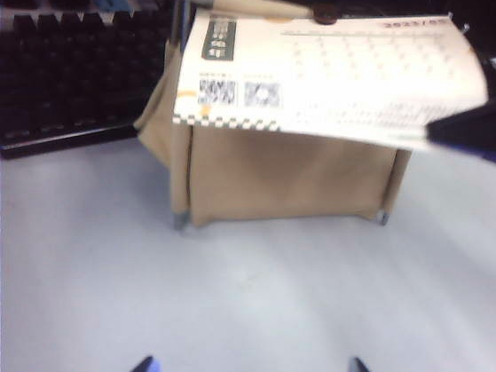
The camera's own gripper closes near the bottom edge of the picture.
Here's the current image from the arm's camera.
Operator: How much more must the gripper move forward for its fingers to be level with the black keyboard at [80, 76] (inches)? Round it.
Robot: 11 in
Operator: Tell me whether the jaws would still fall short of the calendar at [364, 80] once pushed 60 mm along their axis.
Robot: yes
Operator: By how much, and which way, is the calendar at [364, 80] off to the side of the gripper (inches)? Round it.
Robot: right 2 in
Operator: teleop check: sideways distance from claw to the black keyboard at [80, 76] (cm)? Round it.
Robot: left 17 cm
